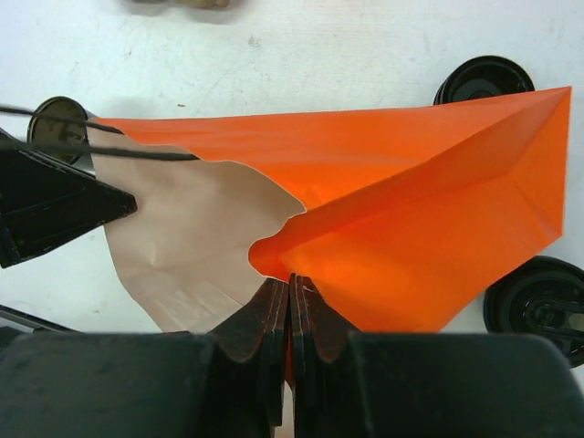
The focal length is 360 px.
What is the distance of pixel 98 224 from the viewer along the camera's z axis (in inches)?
9.41

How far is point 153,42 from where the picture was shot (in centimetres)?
50.9

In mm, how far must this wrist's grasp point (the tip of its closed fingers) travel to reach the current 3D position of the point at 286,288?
34

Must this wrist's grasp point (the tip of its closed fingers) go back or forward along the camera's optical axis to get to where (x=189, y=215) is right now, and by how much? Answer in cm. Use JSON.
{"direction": "forward", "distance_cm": 11.1}

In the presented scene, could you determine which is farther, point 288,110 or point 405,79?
point 288,110

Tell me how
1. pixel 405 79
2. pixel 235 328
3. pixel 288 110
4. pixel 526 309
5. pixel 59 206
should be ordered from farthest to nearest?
pixel 288 110 → pixel 405 79 → pixel 526 309 → pixel 59 206 → pixel 235 328

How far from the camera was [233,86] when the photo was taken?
0.472m

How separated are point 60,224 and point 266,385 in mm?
225

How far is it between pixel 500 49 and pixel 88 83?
55.4 cm

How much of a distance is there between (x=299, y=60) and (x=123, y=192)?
0.298 meters

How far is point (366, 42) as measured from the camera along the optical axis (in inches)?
16.86

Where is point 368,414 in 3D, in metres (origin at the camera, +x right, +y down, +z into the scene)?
(0.006, 0.015, 0.028)

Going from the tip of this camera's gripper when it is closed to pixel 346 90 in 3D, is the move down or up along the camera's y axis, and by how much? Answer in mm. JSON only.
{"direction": "up", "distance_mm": 172}

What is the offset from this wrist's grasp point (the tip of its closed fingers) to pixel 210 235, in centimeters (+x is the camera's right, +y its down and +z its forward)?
(-5.5, -0.6, 11.0)

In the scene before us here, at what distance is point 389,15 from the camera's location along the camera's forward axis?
423 mm

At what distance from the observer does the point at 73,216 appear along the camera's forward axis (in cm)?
22.6

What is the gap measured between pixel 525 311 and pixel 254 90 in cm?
38.0

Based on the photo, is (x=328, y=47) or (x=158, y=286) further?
(x=328, y=47)

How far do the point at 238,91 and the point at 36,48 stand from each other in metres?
0.368

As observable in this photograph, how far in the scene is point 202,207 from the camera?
25.9 cm

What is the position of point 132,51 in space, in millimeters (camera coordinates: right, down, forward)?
(-229, -242, 518)

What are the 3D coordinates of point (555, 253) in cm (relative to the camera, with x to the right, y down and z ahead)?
(27.2, 3.6, 36.5)

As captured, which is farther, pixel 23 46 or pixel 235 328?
pixel 23 46

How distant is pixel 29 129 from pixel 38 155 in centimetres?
29.7

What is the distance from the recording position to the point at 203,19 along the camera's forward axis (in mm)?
490

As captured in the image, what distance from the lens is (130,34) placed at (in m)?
0.520

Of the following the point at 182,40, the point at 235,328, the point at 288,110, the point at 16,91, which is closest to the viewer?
the point at 235,328
